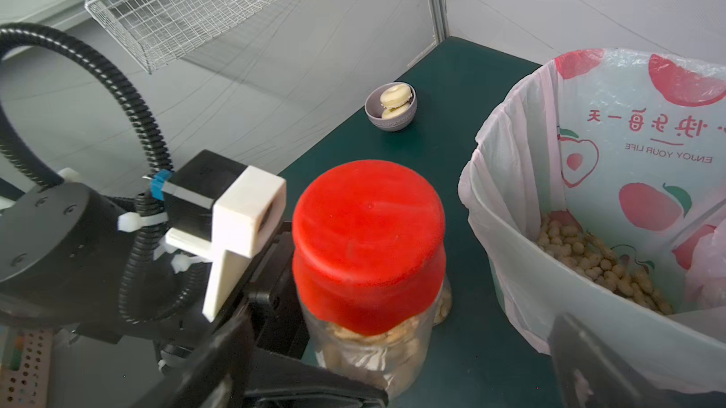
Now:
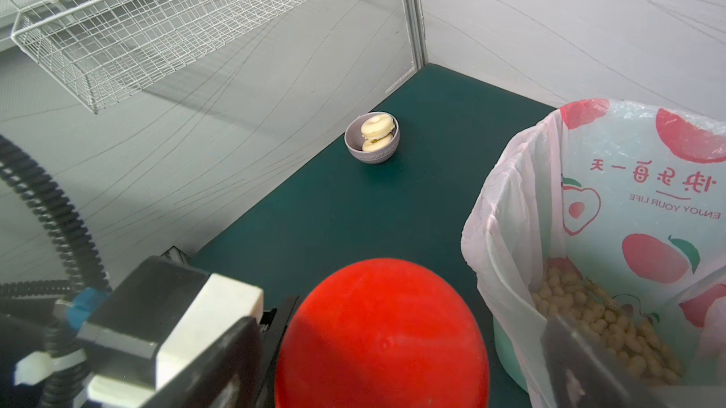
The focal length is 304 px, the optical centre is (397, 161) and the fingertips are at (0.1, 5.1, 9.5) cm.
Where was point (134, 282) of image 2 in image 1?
[195, 163]
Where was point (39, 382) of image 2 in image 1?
[133, 231]
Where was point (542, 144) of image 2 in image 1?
[535, 92]
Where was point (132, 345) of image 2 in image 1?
[197, 198]
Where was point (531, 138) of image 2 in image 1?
[522, 85]
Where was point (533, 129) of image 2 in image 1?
[527, 78]
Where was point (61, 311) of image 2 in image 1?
[146, 184]
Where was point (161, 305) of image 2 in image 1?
[215, 179]
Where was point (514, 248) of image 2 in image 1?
[504, 187]
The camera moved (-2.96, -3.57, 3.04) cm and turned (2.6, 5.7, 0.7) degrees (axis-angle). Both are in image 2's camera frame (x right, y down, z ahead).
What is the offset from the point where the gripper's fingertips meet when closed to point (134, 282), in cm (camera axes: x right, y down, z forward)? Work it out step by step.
Same point in image 1: (195, 163)
Lens distortion: small
Corrected for the turn = (195, 163) rotated by (-2.6, -5.7, -0.7) degrees = (148, 180)
Parallax in y = 180 - 282 = -102 px
Pixels from centre = 180 - 161 = 19 px
Depth = (focal length * move down - pixels from centre * move ahead) / parallax = (304 * (-3.57) - 19 * 3.04) / (-102) = (-1085.28 - 57.76) / (-102) = -1143.04 / (-102) = 11.2 cm
Right of the camera ≈ -9.8 cm
Down from the camera ≈ 4.2 cm
From the fingertips = (right, down, depth) - fingertips = (-9.8, 4.2, 11.2) - (0.1, 5.1, 9.5) = (-9.9, -0.9, 1.7) cm
Between the fingers? no
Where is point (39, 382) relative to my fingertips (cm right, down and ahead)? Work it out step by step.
Same point in image 1: (133, 231)
Lens distortion: small
Corrected for the turn = (133, 231) rotated by (-2.6, -5.7, -0.7) degrees = (72, 257)
Parallax in y = 257 - 382 = -125 px
Pixels from centre = 257 - 161 = 96 px
Depth = (focal length * move down - pixels from centre * move ahead) / parallax = (304 * (-3.57) - 96 * 3.04) / (-125) = (-1085.28 - 291.84) / (-125) = -1377.12 / (-125) = 11.0 cm
Right of the camera ≈ -13.0 cm
Down from the camera ≈ 7.5 cm
From the fingertips = (right, down, depth) - fingertips = (-13.0, 7.5, 11.0) - (0.1, 5.1, 9.5) = (-13.1, 2.4, 1.5) cm
Between the fingers? no
